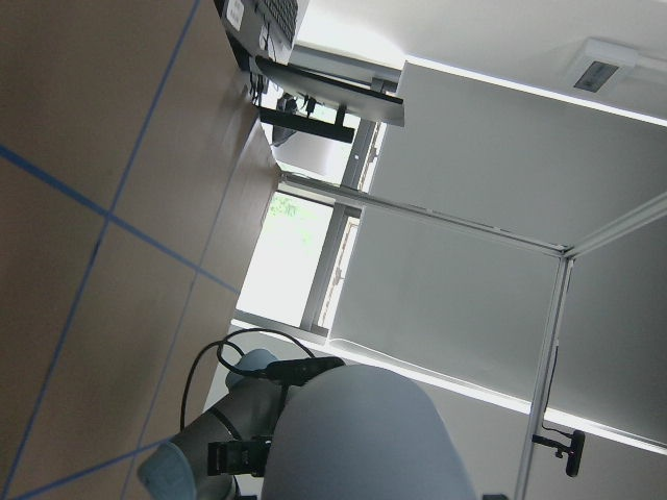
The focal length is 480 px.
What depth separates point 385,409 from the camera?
0.231 m

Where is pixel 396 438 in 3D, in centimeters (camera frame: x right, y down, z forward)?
(2.7, 8.0, 20.8)

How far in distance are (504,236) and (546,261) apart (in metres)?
0.267

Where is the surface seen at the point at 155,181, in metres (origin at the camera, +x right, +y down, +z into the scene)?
(-0.281, -0.111, 0.764)

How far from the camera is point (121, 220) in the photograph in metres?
0.715

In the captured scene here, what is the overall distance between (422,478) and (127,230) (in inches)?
26.12

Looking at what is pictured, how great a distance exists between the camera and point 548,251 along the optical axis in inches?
64.72

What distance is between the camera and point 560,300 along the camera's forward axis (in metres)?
1.598

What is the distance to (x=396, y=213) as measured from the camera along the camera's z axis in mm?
1693

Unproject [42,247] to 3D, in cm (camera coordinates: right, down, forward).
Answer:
(-34.7, -0.6, 57.5)

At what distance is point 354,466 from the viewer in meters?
0.190

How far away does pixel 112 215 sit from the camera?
0.691m

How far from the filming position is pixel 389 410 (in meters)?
0.230

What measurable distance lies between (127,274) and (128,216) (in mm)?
102

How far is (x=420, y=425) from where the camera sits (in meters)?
0.222
